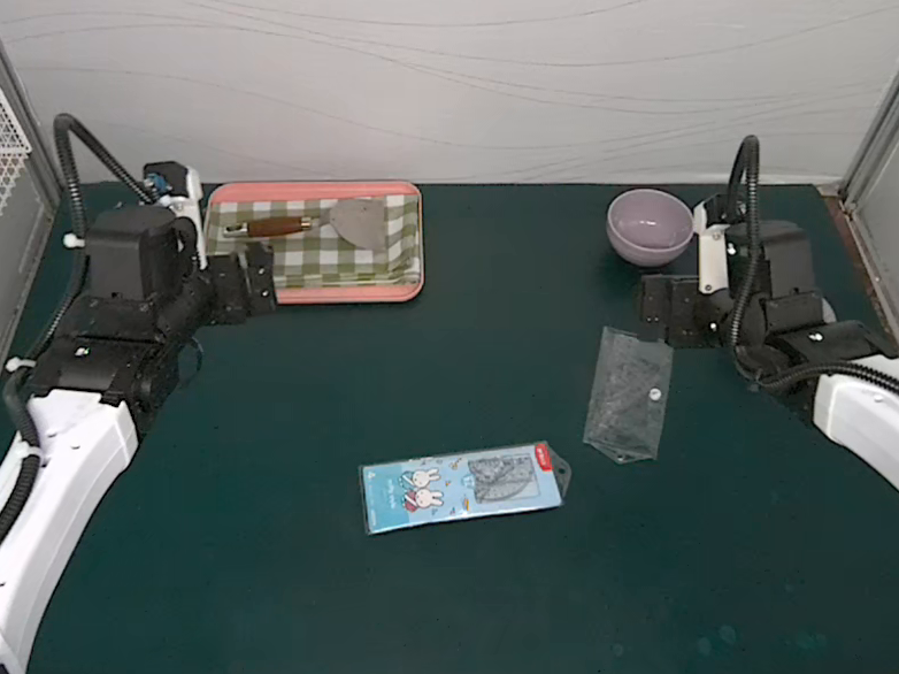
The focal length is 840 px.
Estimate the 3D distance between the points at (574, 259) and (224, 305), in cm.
59.9
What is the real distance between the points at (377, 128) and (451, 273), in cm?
23.5
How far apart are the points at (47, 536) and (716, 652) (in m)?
0.660
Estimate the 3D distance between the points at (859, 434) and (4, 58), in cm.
103.9
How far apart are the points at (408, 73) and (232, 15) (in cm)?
23.7
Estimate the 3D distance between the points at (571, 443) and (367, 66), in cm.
55.0
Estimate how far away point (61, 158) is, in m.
0.586
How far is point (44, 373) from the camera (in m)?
0.562
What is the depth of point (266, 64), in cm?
109.1
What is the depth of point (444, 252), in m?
1.149
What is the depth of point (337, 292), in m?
1.112
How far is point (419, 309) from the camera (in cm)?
111.0
